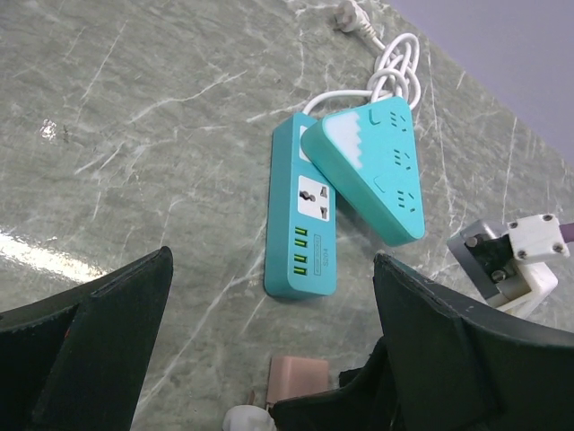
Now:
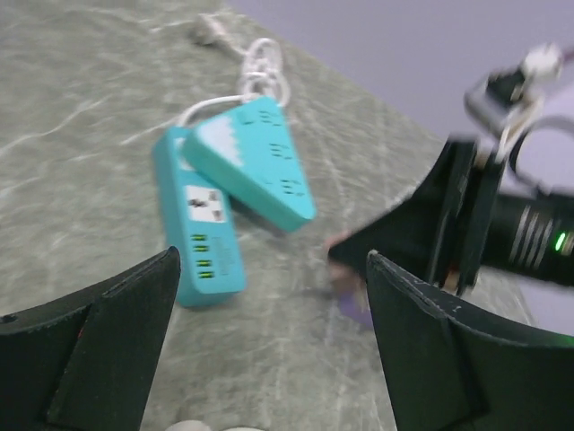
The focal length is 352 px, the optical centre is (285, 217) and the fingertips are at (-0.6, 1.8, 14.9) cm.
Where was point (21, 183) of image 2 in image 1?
[155, 143]
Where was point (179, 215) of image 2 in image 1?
[289, 204]
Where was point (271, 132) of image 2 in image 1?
[397, 137]
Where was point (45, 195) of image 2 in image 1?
[172, 157]
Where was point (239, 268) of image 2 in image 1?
[332, 271]
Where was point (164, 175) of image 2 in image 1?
[279, 160]
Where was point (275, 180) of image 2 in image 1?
[390, 190]
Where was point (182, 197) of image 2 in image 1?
[294, 186]
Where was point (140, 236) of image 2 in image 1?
[245, 215]
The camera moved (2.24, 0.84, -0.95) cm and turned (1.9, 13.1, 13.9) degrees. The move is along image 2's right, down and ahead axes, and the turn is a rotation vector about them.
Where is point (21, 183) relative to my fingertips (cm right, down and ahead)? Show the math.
Match in image 1: (155, 143)
Lens distortion: small, but there's too little parallax to triangulate reliably
Estimated depth ~ 25.2 cm
Right of the camera ~ -19.2 cm
Down from the camera ~ -2.5 cm
Offset = (right, down, depth) - fingertips = (-19.2, -2.5, 25.2) - (-0.6, 1.8, 14.9) = (-18.6, -4.3, 10.3) cm
If I closed now, would that point be between the fingertips? no
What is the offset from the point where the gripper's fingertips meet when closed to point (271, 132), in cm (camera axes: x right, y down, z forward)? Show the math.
Match in image 1: (397, 137)
Lens distortion: small
With the camera's turn undone = (397, 137) rotated by (-1.9, -13.1, -13.9) degrees = (294, 138)
Shift in x = 294 - 271 = 23 px
Pixels from centre = 294 - 285 = 9 px
Depth = (focal length * move right - pixels from centre * move ahead) / shift = (352 * 2.24 - 9 * (-0.95)) / 23 = (788.48 - (-8.55)) / 23 = 797.03 / 23 = 34.7 cm
Right of the camera = (x - centre x) * depth / focal length = (271 - 285) * 34.7 / 352 = -1.4 cm
Down from the camera = (y - centre y) * depth / focal length = (132 - 217) * 34.7 / 352 = -8.4 cm
Offset = (right, down, depth) - fingertips = (-1.4, -8.4, 34.7) - (-0.6, 1.8, 14.9) = (-0.8, -10.2, 19.8) cm
If I closed now, would that point be between the fingertips? no
